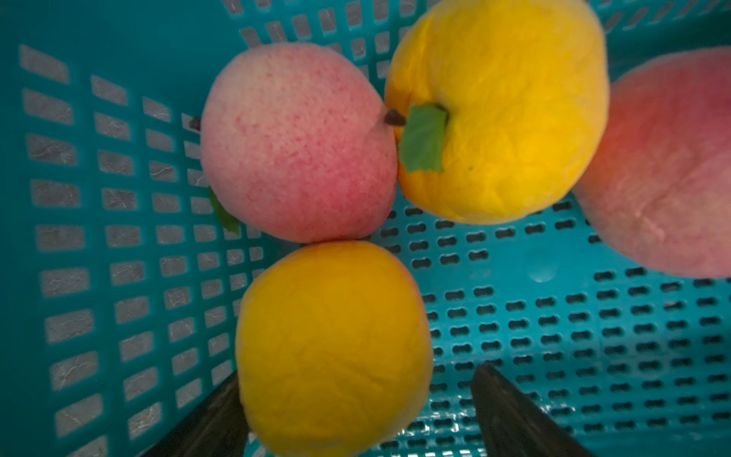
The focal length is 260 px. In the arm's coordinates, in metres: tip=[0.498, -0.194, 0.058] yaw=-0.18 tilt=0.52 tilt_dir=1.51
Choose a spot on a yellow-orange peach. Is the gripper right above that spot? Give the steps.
Yellow-orange peach: at (332, 348)
Spot straight below the gripper: (363, 375)
Gap right in the picture ≈ -0.007 m
Gap up in the picture ≈ 0.018 m
Picture right, in the arm's axes = (cos(yaw), sin(yaw)) = (cos(-0.18), sin(-0.18)) = (0.984, -0.179)
Picture up, in the arm's axes = (-sin(yaw), cos(yaw)) = (0.179, 0.984)
Move = gap right × picture right + gap up × picture up = -0.007 × (0.984, -0.179) + 0.018 × (0.179, 0.984) = (-0.004, 0.019) m
Goal = tip + move = (0.498, -0.194) + (-0.004, 0.019) = (0.494, -0.175) m
Distance to move = √((-0.004)² + 0.019²) = 0.019 m
Lined up (within 0.02 m)? 0.019 < 0.02, so yes
